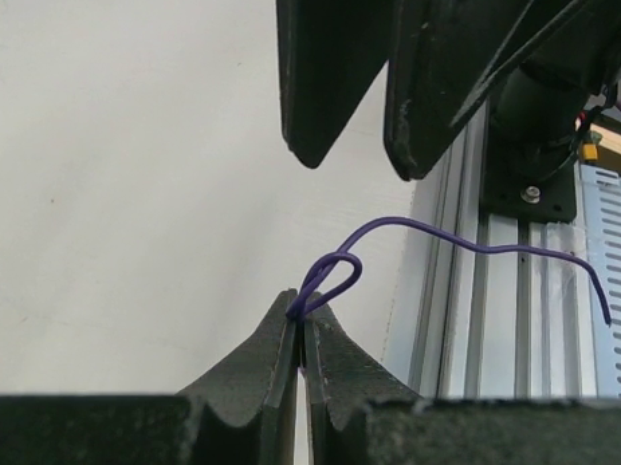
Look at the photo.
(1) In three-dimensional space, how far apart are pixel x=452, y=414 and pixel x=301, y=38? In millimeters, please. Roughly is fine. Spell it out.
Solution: one hundred four millimetres
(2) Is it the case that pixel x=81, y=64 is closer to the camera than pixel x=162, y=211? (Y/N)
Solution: N
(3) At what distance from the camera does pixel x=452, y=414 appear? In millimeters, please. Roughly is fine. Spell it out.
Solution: thirty-two millimetres
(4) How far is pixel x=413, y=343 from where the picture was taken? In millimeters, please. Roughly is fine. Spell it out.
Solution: three hundred twenty-eight millimetres
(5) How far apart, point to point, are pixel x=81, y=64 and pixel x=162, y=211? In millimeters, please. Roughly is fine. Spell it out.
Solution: two hundred one millimetres
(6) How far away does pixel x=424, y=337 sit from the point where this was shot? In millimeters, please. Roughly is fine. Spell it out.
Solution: three hundred thirty-one millimetres
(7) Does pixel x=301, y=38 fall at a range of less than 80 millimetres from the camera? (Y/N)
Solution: N
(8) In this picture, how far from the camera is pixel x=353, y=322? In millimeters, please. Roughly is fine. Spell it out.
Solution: three hundred thirty-five millimetres
